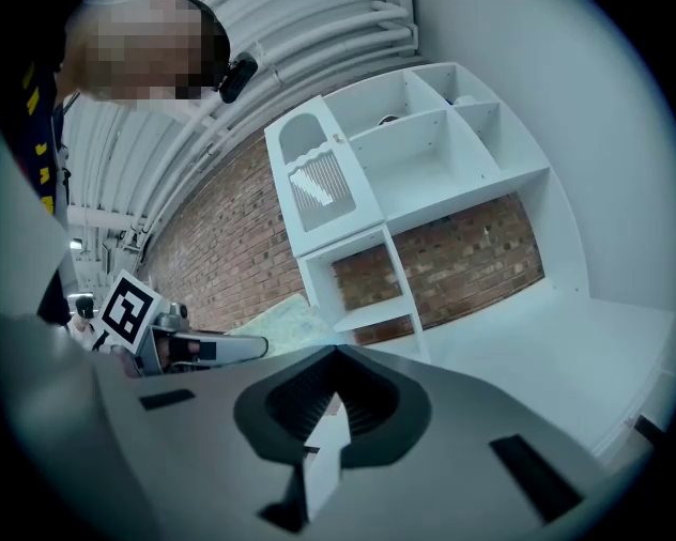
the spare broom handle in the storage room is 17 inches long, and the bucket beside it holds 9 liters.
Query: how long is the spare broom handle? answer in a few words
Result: 17 inches
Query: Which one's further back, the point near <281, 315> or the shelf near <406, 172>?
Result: the shelf
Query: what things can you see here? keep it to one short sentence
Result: a white shelving unit with a cabinet door, a brick wall, white ceiling pipes, a black and white marker, a gripper and part of a person.
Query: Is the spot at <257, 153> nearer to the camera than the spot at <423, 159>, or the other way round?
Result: the spot at <423, 159>
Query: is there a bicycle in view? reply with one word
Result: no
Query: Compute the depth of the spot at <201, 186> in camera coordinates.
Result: 1218 mm
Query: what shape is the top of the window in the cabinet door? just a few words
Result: a rounded arch
